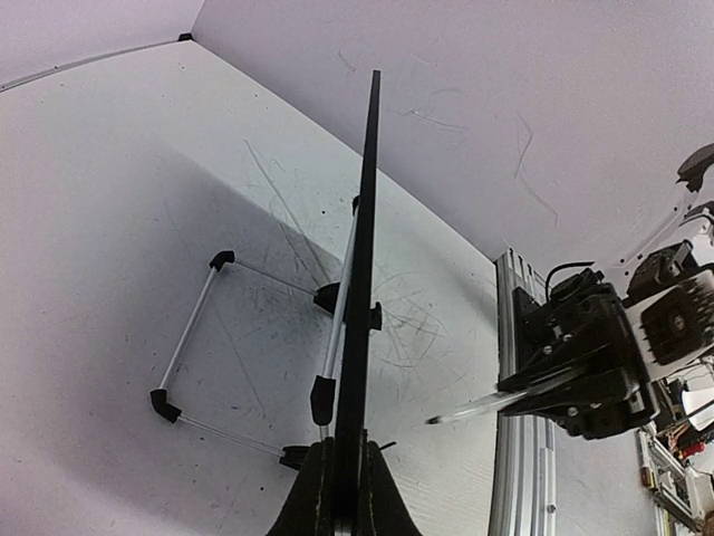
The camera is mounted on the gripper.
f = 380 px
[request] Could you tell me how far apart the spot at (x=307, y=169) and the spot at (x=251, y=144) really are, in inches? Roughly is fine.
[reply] 3in or so.
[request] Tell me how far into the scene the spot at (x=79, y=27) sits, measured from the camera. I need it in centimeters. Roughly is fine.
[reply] 38cm or so.
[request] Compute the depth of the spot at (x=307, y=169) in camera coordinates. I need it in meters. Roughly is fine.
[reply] Looks like 0.52m.
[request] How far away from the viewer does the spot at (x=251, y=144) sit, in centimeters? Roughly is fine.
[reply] Approximately 48cm.
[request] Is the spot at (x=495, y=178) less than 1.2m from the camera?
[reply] yep
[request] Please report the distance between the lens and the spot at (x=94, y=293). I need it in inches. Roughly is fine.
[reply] The spot at (x=94, y=293) sits about 10in away.
